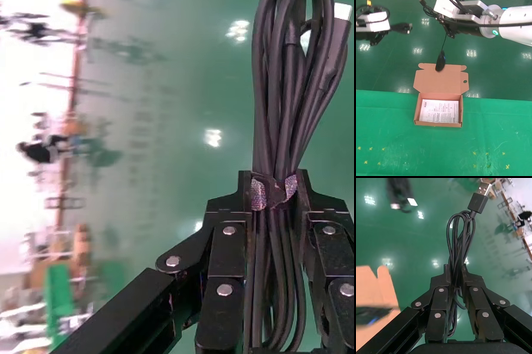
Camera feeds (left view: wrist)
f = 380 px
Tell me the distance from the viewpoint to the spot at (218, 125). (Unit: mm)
926 mm

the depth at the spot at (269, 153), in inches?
5.8 in

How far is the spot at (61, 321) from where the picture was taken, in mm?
2079 mm

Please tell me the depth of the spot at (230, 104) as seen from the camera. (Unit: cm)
87.4 cm

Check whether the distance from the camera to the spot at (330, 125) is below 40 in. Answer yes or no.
yes

